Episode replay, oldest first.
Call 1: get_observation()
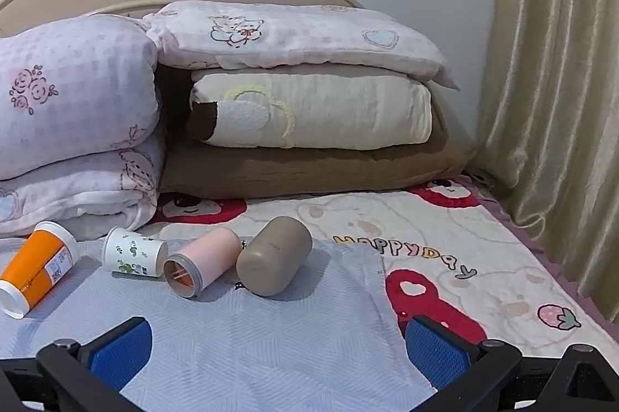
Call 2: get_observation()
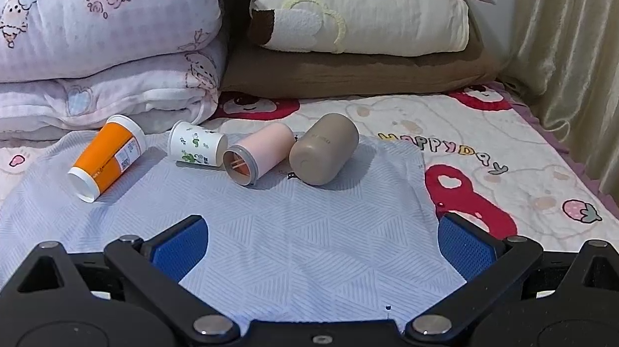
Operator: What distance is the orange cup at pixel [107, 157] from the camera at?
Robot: 48.4 cm
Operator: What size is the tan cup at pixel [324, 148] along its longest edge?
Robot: 12.0 cm
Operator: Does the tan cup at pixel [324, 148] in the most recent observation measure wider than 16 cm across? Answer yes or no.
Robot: No
